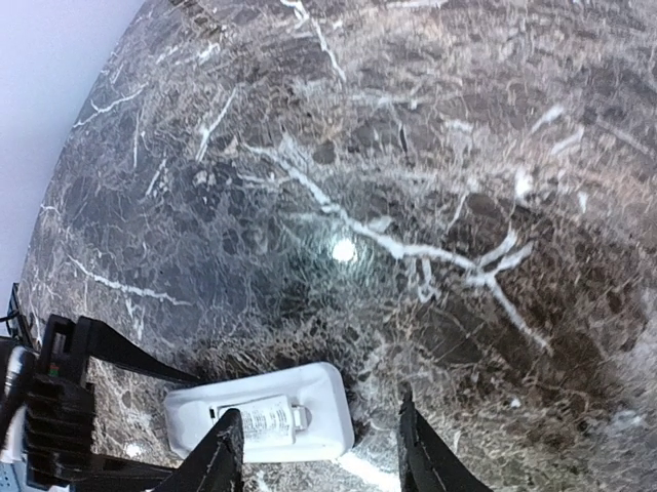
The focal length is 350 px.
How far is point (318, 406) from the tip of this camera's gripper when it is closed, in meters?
0.062

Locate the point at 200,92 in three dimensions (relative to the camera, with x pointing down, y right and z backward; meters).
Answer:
(-0.146, -0.112, -0.299)

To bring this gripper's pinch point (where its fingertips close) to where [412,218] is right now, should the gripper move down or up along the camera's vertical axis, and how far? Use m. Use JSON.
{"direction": "up", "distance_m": 0.066}

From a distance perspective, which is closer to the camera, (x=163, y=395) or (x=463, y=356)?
(x=463, y=356)

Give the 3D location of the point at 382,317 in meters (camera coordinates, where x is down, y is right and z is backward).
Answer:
(0.034, 0.031, -0.167)

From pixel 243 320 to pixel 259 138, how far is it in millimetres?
126

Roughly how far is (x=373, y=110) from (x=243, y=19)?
8.34 inches

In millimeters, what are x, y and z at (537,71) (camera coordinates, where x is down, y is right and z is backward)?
(-96, 120, -151)

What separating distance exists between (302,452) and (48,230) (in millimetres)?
544

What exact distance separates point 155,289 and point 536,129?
0.925 ft

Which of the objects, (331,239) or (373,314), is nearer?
(373,314)

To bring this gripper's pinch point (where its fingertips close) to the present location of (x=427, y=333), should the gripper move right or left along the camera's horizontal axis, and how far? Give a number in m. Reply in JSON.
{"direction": "right", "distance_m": 0.050}

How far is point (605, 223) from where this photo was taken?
0.401ft

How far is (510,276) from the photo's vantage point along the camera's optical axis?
141 mm

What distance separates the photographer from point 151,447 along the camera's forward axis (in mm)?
228

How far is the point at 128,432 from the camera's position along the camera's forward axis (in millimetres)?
245

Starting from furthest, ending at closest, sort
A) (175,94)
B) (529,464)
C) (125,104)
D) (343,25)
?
(125,104), (175,94), (343,25), (529,464)

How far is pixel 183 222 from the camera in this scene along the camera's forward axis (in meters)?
0.260

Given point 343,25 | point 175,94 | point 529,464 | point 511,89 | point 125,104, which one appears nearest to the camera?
point 529,464

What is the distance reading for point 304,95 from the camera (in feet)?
0.750

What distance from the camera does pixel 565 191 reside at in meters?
0.135

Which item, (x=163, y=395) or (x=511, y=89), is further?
(x=163, y=395)

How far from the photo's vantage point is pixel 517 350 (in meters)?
0.132

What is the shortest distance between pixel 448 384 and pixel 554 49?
0.191 metres

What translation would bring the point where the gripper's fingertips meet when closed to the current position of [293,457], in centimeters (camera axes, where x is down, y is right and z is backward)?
(5.2, -1.3, -5.8)

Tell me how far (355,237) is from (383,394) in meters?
0.081

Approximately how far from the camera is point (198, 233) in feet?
0.812
